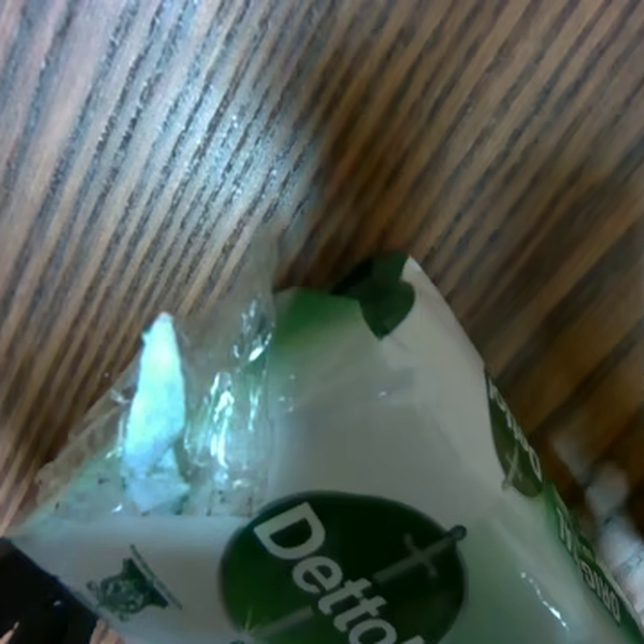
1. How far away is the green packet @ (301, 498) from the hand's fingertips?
1.5 inches
